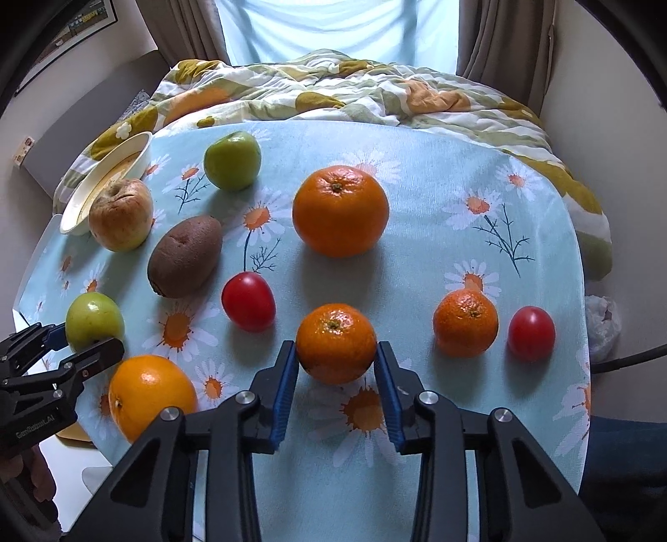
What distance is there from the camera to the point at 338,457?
111mm

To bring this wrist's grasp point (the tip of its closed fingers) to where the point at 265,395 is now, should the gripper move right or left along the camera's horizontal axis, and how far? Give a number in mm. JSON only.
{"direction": "left", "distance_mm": 25}

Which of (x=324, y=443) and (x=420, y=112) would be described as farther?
(x=420, y=112)

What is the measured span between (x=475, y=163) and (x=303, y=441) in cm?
26.5

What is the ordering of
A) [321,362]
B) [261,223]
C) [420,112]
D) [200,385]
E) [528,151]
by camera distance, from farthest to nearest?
[420,112]
[528,151]
[261,223]
[200,385]
[321,362]

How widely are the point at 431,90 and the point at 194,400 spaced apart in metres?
0.90

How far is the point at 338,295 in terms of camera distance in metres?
0.15

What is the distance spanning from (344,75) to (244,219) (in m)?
0.97

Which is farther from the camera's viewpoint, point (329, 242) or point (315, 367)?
point (329, 242)

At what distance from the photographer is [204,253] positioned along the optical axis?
0.495ft

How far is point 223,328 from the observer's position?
150 mm

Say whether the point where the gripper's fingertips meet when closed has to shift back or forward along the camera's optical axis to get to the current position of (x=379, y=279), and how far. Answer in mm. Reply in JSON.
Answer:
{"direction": "forward", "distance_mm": 26}

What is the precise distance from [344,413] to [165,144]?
1.399ft

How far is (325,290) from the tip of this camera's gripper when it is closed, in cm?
4.3

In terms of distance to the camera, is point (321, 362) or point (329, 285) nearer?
point (321, 362)

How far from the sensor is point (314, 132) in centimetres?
23.9

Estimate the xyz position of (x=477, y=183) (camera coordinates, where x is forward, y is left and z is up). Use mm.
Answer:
(187, -127, 89)

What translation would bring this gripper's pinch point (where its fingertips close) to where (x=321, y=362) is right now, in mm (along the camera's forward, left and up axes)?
(-25, 6, 4)

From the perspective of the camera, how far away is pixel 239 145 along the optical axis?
6.68 inches

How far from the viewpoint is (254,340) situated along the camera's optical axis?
14.5 centimetres

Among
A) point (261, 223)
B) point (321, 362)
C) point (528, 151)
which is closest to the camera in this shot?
point (321, 362)

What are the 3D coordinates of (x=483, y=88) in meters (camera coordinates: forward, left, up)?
(0.669, -0.605, 0.795)

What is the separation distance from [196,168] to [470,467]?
0.35 metres

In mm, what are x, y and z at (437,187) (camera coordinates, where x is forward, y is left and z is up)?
(188, -85, 80)

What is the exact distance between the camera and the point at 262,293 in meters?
0.14

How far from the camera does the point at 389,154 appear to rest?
0.691ft

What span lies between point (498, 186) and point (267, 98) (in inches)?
29.12
